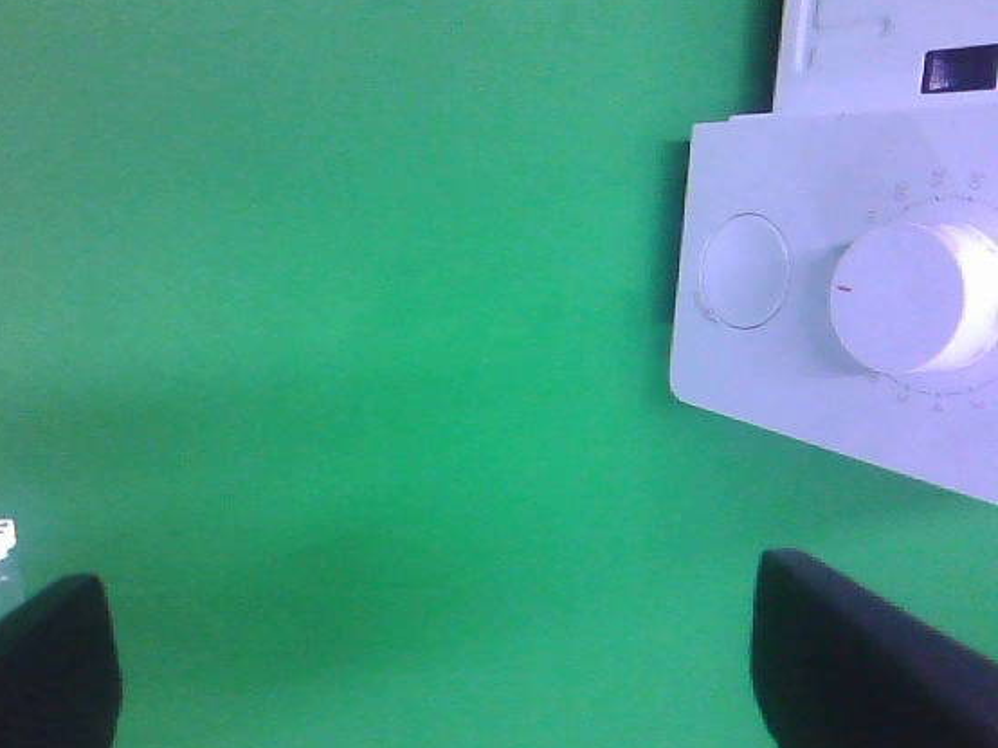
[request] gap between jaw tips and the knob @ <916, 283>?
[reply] approx 15.4 centimeters
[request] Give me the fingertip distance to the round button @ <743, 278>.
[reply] 19.0 centimeters from the fingertips.
